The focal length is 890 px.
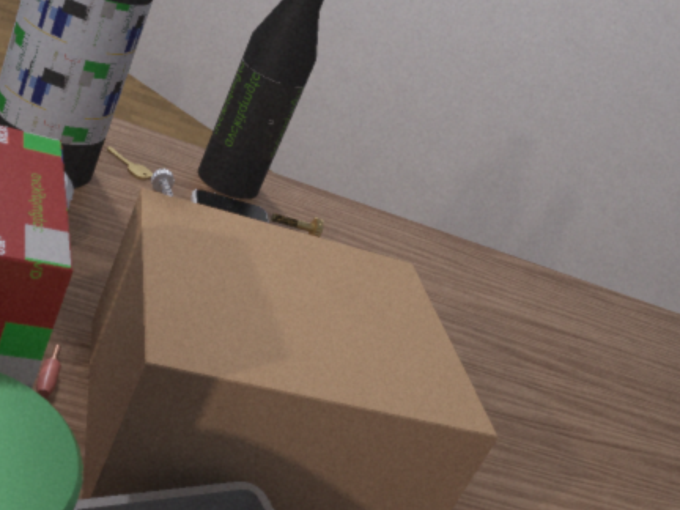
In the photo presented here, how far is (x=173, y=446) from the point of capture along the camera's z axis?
412 millimetres

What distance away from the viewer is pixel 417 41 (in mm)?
2804

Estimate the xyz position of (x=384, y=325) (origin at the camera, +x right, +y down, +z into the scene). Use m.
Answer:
(0.025, 0.039, 0.500)

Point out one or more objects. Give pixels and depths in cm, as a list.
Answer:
- plug (49, 373): 48.7 cm
- bottle (269, 81): 74.0 cm
- box (279, 381): 41.3 cm

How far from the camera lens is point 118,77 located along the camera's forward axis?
65.3cm

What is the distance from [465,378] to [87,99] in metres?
0.347

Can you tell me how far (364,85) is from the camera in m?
2.926

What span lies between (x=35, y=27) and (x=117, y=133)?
0.196 metres

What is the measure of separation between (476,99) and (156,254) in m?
2.401

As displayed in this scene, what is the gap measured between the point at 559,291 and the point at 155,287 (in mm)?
586

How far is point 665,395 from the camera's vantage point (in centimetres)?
82.1

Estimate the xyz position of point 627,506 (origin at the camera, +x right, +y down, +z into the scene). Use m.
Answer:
(0.203, 0.177, 0.640)

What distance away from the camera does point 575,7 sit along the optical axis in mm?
2554

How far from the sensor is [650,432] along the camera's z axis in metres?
0.750

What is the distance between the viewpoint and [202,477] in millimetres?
427
